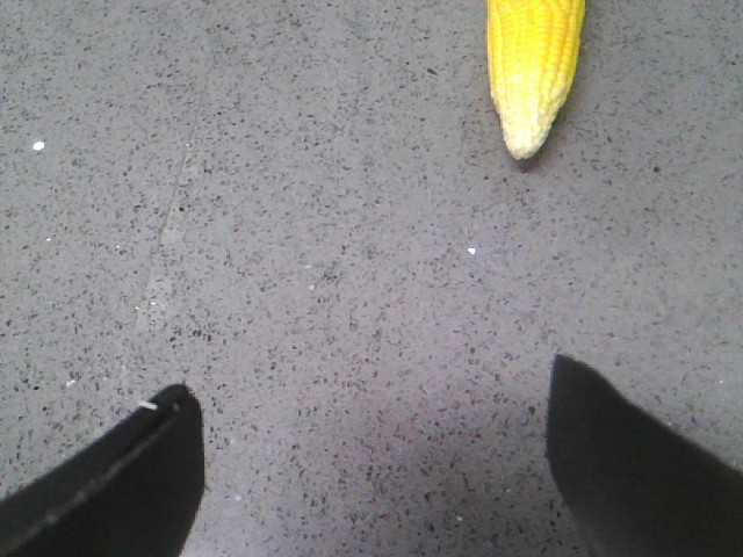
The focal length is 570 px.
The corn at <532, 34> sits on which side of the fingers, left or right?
right

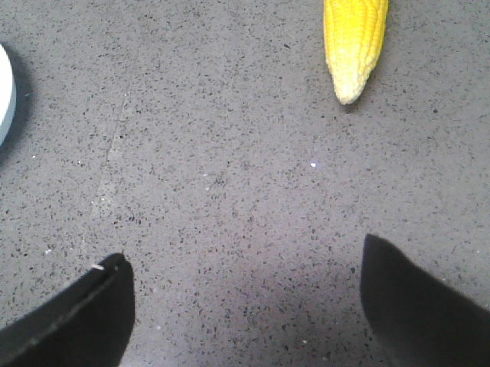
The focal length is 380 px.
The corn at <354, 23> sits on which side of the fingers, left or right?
right

